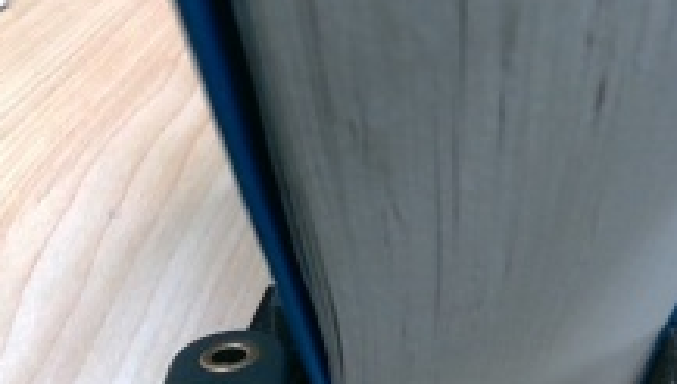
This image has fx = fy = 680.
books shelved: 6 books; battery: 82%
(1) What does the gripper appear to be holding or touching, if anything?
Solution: A thick book
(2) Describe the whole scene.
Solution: A thick book with a blue cover is seen up close, with the edges of its pale grey pages facing the camera. Light wood with a visible grain is on the left. A dark part with a metal-ringed hole is at the bottom edge.
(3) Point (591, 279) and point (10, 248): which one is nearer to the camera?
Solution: Point (591, 279).
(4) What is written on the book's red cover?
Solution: The cover is blue, not red.
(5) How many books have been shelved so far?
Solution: 6 books have been shelved so far.
